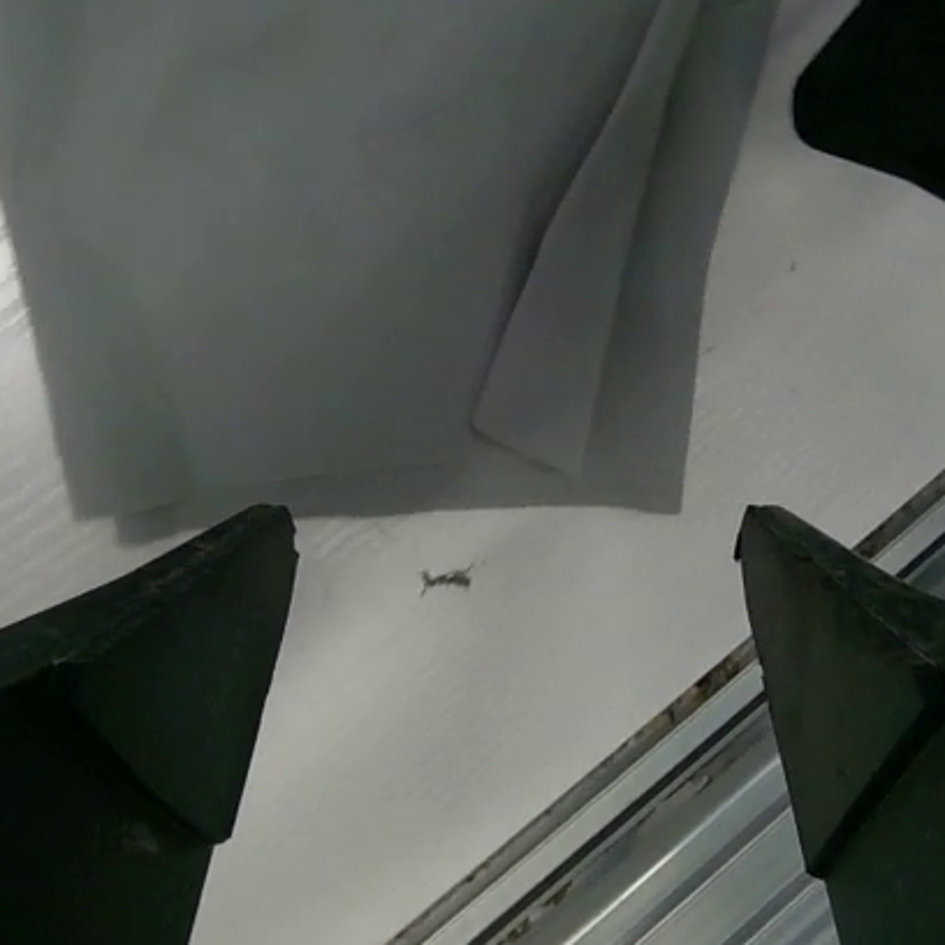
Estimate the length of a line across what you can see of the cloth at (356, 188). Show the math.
Real size ≈ 15.4 cm
Edge pixels: (1, 188), (726, 188)
Apparent size = 726 − 1 = 725 px
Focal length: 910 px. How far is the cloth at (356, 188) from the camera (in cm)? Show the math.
Distance = focal length × real size ÷ apparent size = 910 × 15.4 ÷ 725 = 19.3 cm
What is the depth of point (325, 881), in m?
0.23
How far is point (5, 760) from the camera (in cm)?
7.0
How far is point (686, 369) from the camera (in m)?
0.22
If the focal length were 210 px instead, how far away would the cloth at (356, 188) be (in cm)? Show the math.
Distance = focal length × real size ÷ apparent size = 210 × 15.4 ÷ 725 = 4.5 cm
